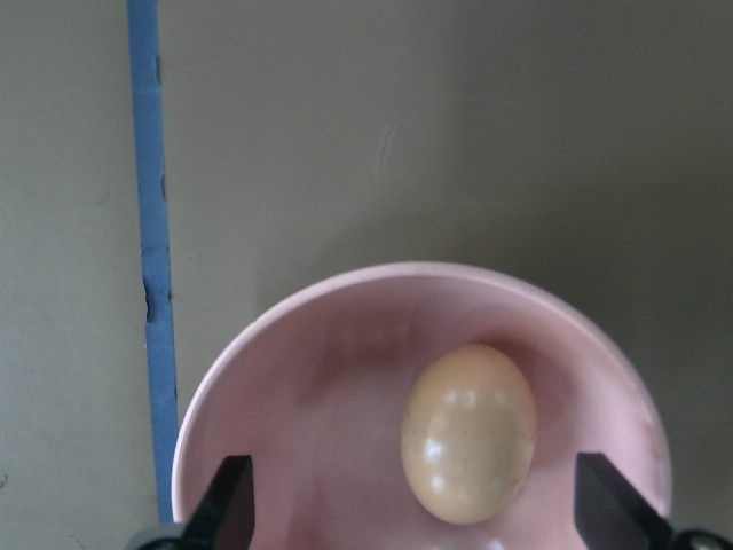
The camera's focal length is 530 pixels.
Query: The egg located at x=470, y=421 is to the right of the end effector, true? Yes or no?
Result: yes
